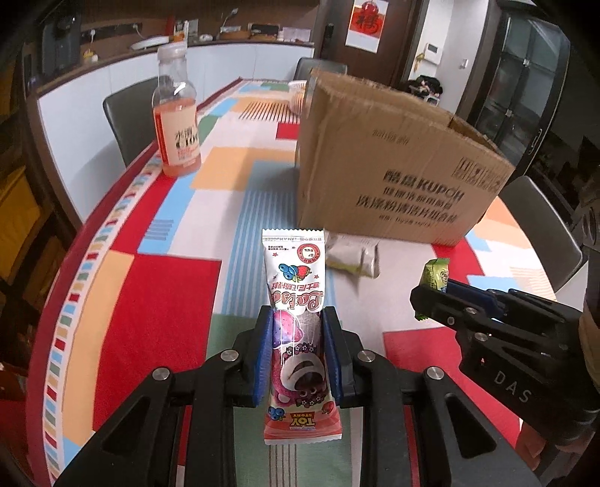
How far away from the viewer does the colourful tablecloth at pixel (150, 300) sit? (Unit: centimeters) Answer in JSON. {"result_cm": 17.6}
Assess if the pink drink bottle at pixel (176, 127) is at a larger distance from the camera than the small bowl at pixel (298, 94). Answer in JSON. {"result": false}
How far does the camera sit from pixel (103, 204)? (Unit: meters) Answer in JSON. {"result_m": 0.237}
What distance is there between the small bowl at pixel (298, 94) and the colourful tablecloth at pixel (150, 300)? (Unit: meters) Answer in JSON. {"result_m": 0.525}
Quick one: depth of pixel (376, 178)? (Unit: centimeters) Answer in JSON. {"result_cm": 19.0}
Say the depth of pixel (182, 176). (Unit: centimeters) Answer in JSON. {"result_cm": 29.4}
